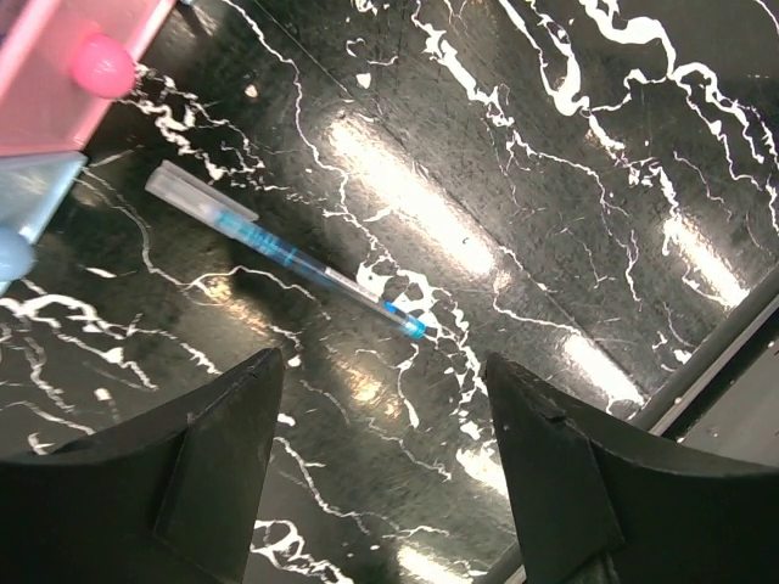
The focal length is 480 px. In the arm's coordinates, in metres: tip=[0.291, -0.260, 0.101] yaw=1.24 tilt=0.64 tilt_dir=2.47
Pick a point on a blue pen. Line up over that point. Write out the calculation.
Blue pen: at (172, 183)
Spot straight below the gripper: (345, 289)
Error right in the picture: about -0.072 m
Error up in the picture: about 0.050 m
Picture right, in the arm's axes = (cos(yaw), sin(yaw)) = (cos(1.24), sin(1.24)) = (0.325, 0.946)
Picture up, in the arm's axes = (-sin(yaw), cos(yaw)) = (-0.946, 0.325)
Move = error right * picture right + error up * picture up = -0.072 * (0.325, 0.946) + 0.050 * (-0.946, 0.325) = (-0.071, -0.052) m
Target = tip + move = (0.291, -0.260) + (-0.071, -0.052) = (0.220, -0.312) m
Distance to move = sqrt((-0.071)^2 + (-0.052)^2) = 0.088 m
Lined up to begin with (within 0.02 m)? 0.088 >= 0.02, so no
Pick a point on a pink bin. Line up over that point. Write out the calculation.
Pink bin: at (50, 114)
Spot straight below the gripper: (345, 289)
Error right in the picture: about -0.101 m
Error up in the picture: about 0.073 m
Picture right, in the arm's axes = (cos(yaw), sin(yaw)) = (cos(1.24), sin(1.24)) = (0.325, 0.946)
Picture up, in the arm's axes = (-sin(yaw), cos(yaw)) = (-0.946, 0.325)
Move = error right * picture right + error up * picture up = -0.101 * (0.325, 0.946) + 0.073 * (-0.946, 0.325) = (-0.102, -0.072) m
Target = tip + move = (0.291, -0.260) + (-0.102, -0.072) = (0.189, -0.332) m
Distance to move = sqrt((-0.102)^2 + (-0.072)^2) = 0.125 m
Lined up to begin with (within 0.02 m)? 0.125 >= 0.02, so no
